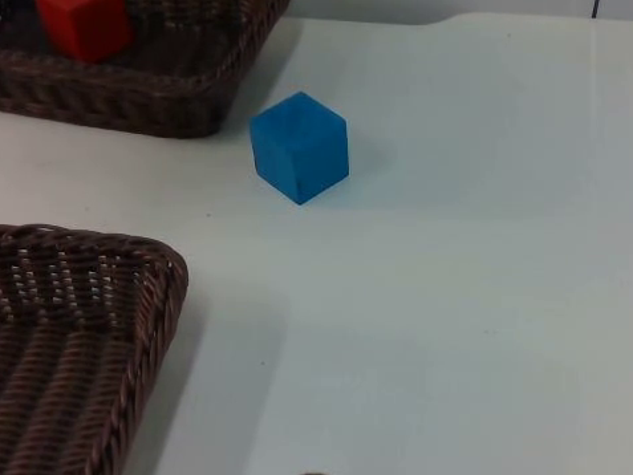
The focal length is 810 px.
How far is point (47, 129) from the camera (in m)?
0.633
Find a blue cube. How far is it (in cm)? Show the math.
Location: (299, 146)
Edges: (276, 105), (326, 188)
Span in pixels = √((326 - 276)² + (188 - 105)²) = 97 px
Physical span ≈ 6.6 cm
Distance = focal length · physical span / span in pixels = 810 · 6.6 / 97 = 55.1 cm
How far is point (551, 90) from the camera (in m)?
0.657
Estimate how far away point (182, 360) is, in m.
0.484
